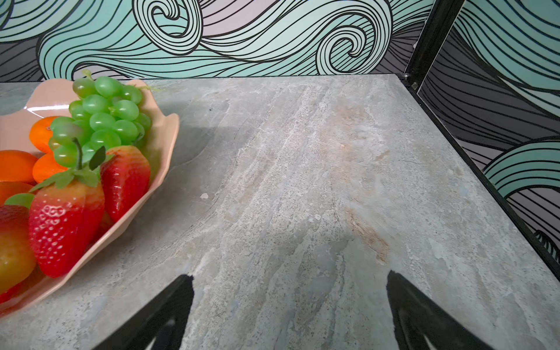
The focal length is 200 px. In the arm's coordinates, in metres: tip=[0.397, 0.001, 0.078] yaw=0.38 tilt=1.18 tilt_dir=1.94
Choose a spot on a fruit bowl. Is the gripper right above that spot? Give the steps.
Fruit bowl: pixel (55, 89)
Where the gripper would land: (283, 311)
Gap right in the picture ≈ -0.260 m
Gap up in the picture ≈ 0.190 m
Picture right, in the arm's axes = (cos(yaw), sin(yaw)) = (cos(0.38), sin(0.38)) = (0.929, 0.371)
Picture up, in the arm's axes = (-sin(yaw), cos(yaw)) = (-0.371, 0.929)
Move = gap right * picture right + gap up * picture up = -0.260 * (0.929, 0.371) + 0.190 * (-0.371, 0.929) = (-0.312, 0.080) m
Goal = tip + move = (0.397, 0.001) + (-0.312, 0.080) = (0.085, 0.081) m
Length of the move = sqrt((-0.312)^2 + 0.080^2) = 0.322 m
Lined up (within 0.02 m)? 0.322 >= 0.02, so no
